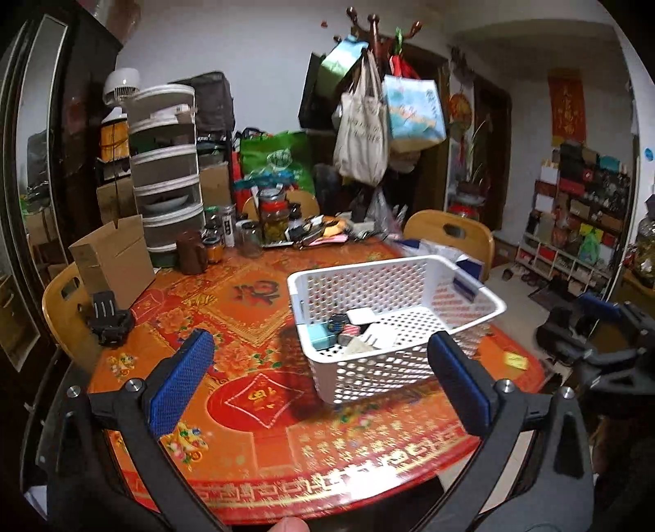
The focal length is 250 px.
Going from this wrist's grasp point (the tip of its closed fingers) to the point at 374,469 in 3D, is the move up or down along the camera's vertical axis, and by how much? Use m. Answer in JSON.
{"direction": "down", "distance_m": 0.230}

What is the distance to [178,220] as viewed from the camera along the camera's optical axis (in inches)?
27.78

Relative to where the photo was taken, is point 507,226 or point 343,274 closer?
point 343,274

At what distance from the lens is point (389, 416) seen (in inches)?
11.75

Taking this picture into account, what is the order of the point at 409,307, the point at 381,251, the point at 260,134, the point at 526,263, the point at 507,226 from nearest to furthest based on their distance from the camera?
the point at 409,307, the point at 381,251, the point at 260,134, the point at 526,263, the point at 507,226

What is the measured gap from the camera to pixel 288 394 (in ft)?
1.126

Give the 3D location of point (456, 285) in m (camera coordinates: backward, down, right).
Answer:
(-0.421, 0.053, 0.256)

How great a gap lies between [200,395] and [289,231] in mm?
616

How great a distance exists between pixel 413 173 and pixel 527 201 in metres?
2.227

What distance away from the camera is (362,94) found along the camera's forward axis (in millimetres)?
922

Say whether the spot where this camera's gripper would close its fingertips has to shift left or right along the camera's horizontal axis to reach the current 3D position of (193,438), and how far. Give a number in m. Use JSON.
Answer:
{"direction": "left", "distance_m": 0.179}

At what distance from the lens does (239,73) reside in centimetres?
120.3

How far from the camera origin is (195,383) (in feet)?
0.290

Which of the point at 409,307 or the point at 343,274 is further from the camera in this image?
the point at 409,307

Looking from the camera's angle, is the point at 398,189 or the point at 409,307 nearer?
the point at 409,307

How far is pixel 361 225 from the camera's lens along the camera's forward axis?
964mm

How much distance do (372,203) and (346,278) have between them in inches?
31.12

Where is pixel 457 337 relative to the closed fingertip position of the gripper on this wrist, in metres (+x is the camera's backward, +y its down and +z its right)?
(-0.156, 0.072, 0.183)

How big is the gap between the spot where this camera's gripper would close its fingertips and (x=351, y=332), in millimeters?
305

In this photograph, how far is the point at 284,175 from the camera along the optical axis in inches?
49.81

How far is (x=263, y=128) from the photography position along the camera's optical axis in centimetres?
143.0

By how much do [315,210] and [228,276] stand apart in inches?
28.71

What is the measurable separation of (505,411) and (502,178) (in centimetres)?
356.8

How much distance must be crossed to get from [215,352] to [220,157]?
97.9 centimetres

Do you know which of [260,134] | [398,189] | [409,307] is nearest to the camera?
[409,307]

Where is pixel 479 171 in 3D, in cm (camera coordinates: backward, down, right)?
(-198.3, -83.6, 155.0)

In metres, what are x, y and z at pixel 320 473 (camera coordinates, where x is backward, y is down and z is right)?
(-0.224, 0.266, 0.001)
